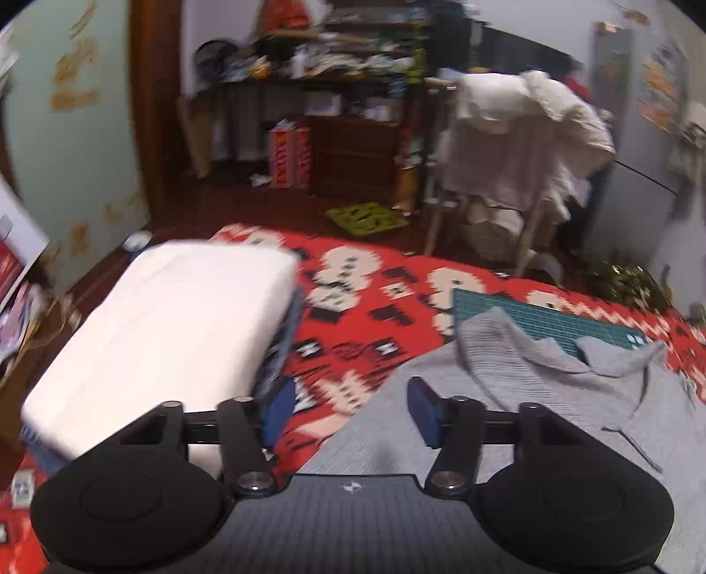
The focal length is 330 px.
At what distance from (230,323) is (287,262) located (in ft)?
0.27

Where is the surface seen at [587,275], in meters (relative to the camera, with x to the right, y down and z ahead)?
(1.190, -0.165, 1.354)

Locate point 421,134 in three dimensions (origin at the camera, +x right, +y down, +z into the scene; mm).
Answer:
(345, -880, 1470)

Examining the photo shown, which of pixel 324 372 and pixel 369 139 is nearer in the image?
pixel 324 372

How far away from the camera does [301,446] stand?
0.21 metres

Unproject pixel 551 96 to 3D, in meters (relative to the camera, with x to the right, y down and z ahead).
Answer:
(0.506, -0.540, 0.592)

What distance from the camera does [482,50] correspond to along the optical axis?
131.6cm

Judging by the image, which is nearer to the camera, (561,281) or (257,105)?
(561,281)

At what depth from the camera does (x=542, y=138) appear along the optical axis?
74.4 cm

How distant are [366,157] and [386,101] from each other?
13.23 inches

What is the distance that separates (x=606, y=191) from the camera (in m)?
1.20

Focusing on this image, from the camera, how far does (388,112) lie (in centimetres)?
150.0

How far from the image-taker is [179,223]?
155.6 cm

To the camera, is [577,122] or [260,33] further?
[260,33]

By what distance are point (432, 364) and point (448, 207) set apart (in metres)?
1.69

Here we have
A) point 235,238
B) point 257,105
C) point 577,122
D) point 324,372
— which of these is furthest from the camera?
point 257,105

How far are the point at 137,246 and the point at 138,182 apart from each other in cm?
33.4

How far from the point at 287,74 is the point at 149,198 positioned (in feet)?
3.29

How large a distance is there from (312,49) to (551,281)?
67.43 inches

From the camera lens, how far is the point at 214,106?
1934mm

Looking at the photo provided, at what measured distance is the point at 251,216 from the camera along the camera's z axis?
163.0 cm

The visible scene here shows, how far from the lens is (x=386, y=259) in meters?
0.40

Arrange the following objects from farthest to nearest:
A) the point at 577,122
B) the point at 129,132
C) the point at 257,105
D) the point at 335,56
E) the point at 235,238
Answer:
the point at 257,105, the point at 335,56, the point at 129,132, the point at 577,122, the point at 235,238
